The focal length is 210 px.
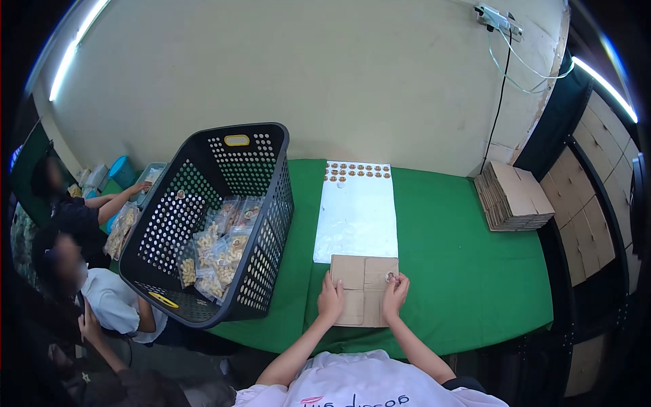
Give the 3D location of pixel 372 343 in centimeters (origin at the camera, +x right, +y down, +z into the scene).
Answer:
(13.3, 42.4, 53.2)

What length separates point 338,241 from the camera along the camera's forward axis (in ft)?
2.41

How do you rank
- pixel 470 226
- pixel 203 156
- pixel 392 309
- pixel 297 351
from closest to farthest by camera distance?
pixel 297 351, pixel 392 309, pixel 203 156, pixel 470 226

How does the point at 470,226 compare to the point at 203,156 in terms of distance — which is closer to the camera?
the point at 203,156

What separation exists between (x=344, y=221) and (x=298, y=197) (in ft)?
0.68

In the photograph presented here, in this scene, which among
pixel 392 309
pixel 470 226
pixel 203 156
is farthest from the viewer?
pixel 470 226

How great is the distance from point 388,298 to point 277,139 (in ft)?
1.75

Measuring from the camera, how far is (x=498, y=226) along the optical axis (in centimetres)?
71.2

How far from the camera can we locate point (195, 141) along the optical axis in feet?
2.00

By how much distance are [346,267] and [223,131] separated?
0.60 metres

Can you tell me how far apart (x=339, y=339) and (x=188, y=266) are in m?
0.57

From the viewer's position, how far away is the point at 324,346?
1.682ft

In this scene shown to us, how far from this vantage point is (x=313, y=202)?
82.4 centimetres

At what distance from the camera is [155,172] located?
1.00 metres

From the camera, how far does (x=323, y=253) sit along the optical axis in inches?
27.87

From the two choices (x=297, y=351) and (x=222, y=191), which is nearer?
(x=297, y=351)

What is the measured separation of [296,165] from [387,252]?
1.815 ft

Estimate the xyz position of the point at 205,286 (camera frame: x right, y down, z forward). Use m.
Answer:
(-0.441, 0.286, 0.608)

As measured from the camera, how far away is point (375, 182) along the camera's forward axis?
0.89 metres

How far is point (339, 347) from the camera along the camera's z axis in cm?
52.0

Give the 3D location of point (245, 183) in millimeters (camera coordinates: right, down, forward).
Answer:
(-333, -92, 779)

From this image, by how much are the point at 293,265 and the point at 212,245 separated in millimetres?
318

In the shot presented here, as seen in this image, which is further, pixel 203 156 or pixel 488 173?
pixel 488 173
